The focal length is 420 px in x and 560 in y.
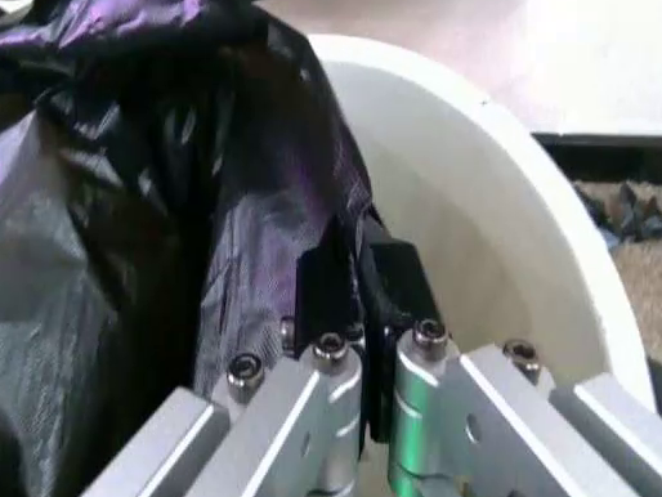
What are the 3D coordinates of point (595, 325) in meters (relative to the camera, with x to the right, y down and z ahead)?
(0.105, 0.023, 0.173)

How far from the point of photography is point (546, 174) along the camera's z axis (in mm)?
190

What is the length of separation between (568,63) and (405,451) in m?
0.39

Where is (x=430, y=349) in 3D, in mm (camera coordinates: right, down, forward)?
(21, 16, 90)

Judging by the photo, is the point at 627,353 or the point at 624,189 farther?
the point at 624,189

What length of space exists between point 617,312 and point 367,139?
0.425 feet

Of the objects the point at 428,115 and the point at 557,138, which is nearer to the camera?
the point at 428,115

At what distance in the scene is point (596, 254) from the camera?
180mm

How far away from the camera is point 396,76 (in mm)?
210

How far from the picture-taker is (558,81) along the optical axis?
1.322 feet

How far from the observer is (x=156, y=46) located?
0.467ft

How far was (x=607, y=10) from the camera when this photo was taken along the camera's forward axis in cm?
35.3

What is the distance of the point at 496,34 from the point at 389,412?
0.35 metres

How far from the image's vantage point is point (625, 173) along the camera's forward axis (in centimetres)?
47.4

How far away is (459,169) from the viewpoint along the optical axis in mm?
218

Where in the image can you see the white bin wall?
[477,215]

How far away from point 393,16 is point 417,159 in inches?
7.42

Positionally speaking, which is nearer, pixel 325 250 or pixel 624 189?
pixel 325 250

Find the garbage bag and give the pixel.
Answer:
(129,215)
